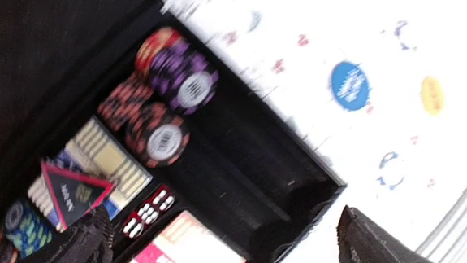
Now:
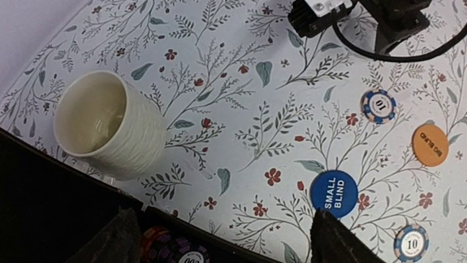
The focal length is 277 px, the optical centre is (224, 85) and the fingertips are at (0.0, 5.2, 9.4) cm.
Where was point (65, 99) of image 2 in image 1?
out of view
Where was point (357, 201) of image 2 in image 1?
[366, 104]
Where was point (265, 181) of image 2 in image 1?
[293, 40]
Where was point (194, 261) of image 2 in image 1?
[200, 88]
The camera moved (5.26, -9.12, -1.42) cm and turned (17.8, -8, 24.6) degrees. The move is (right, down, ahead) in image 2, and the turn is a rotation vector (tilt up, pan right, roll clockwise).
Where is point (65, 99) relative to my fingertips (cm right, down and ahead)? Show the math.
Same point in image 1: out of view, so can't triangulate
Estimated depth ≈ 25.2 cm
Right of the camera ≈ -16.3 cm
Down from the camera ≈ 1.4 cm
Offset = (right, down, depth) − fingertips = (-16.3, 1.4, 25.2) − (0.0, 5.2, 9.4) = (-16.3, -3.8, 15.8) cm
Between the fingers? no
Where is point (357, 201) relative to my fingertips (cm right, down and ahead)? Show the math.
Same point in image 1: (366, 104)
Lens distortion: too large to triangulate
Estimated depth ≈ 23.5 cm
Right of the camera ≈ 13.1 cm
Down from the camera ≈ 11.4 cm
Offset = (right, down, depth) − fingertips = (13.1, 11.4, 23.5) − (0.0, 5.2, 9.4) = (13.1, 6.2, 14.1) cm
Between the fingers? no
